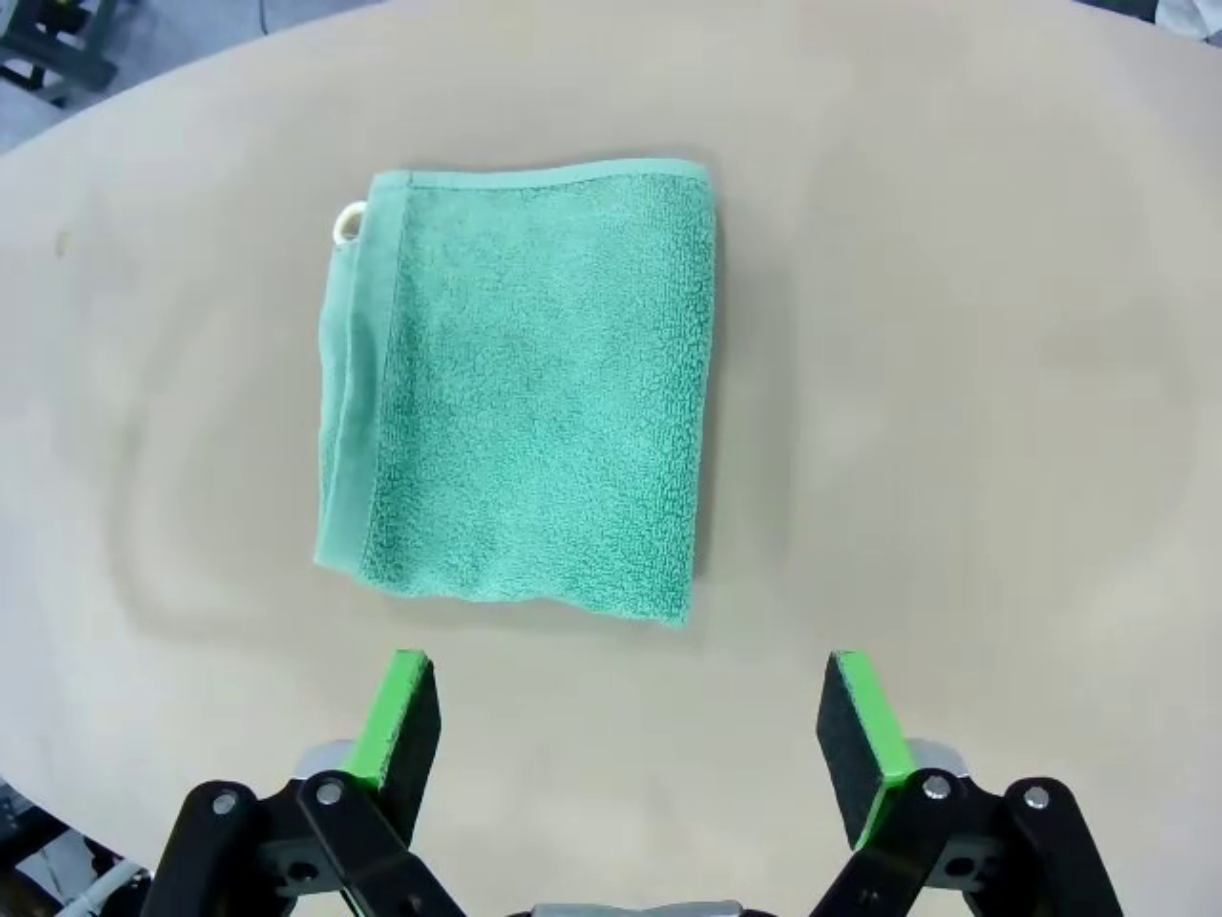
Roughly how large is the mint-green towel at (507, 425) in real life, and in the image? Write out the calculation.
Actual size ~ 19.4 cm
Edges: (494, 601), (528, 173)
Size in the image = sqrt((528 - 494)**2 + (601 - 173)**2) = 429 px
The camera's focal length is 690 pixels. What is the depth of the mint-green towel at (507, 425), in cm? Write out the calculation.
Distance from the camera = focal length * actual size / size in the image = 690 * 19.4 / 429 = 31.2 cm
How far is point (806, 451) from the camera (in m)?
0.28
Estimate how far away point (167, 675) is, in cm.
38.1
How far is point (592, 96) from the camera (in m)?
0.28
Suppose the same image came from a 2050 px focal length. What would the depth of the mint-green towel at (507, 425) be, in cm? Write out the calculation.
Distance from the camera = focal length * actual size / size in the image = 2050 * 19.4 / 429 = 92.7 cm
